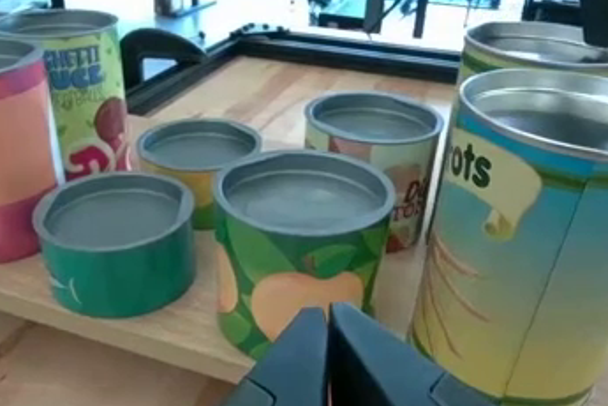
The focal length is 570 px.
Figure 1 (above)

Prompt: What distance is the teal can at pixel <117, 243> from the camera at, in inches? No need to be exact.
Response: 9 inches.

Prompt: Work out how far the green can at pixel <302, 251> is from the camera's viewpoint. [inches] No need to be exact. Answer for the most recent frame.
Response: 7 inches.

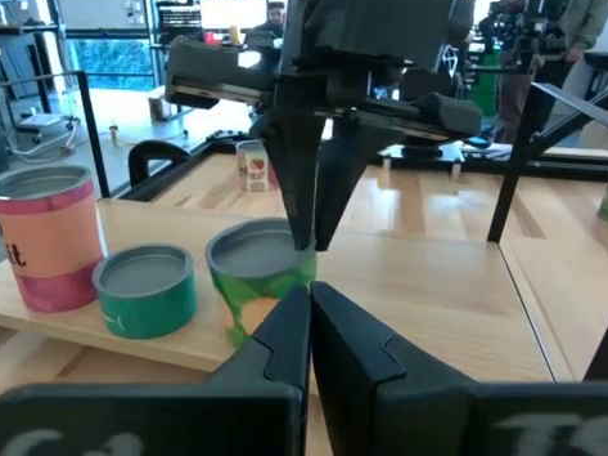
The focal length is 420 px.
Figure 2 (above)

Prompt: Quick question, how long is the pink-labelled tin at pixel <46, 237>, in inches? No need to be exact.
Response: 4 inches.

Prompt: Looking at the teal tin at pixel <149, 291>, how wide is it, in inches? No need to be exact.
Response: 2 inches.

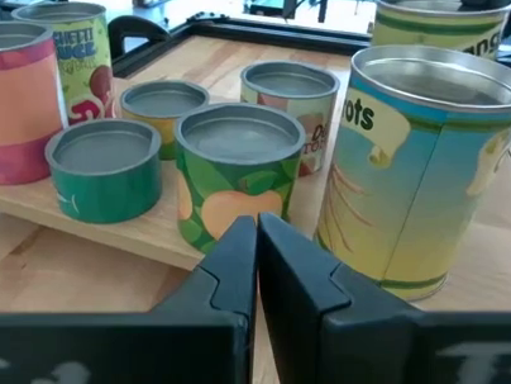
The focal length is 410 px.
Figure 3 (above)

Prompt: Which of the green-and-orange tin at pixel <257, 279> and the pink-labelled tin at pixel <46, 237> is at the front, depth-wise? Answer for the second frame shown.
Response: The green-and-orange tin.

